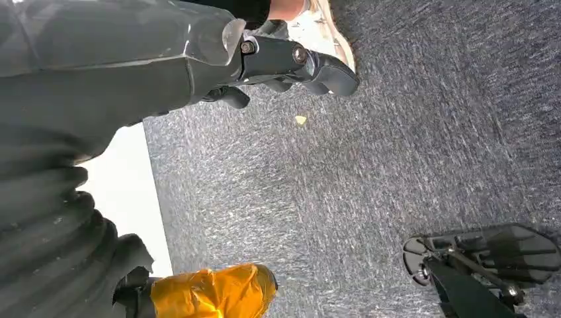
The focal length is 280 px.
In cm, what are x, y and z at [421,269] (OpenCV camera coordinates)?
(22.0, 17.7, 45.5)

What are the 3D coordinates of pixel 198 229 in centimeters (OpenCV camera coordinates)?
(-30.8, 24.5, 100.5)

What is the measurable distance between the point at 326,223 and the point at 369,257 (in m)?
0.12

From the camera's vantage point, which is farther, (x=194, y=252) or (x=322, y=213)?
(x=194, y=252)

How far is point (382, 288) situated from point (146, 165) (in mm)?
1030

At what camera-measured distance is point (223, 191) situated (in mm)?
893

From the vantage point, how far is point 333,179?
0.63 m

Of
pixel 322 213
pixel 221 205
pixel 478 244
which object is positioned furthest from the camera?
pixel 221 205

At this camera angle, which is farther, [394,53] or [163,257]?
[163,257]

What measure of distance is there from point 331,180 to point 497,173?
0.988ft

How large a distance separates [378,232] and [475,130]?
0.26m

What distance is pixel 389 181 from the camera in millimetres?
547

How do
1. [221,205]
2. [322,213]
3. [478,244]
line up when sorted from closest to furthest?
[478,244]
[322,213]
[221,205]

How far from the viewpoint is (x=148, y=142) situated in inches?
47.73

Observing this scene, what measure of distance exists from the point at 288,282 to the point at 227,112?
0.51 meters

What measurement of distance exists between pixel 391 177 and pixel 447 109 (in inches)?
6.02

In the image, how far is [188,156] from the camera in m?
1.01

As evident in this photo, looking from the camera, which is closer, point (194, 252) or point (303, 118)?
point (303, 118)

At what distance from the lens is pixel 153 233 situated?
1.15 meters

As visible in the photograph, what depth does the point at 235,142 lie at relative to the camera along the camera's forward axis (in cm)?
84.1

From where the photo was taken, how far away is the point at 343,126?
0.60 m

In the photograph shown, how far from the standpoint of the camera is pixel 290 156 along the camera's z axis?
2.313ft

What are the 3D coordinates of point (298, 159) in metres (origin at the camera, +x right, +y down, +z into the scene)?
(0.032, -0.001, 0.691)
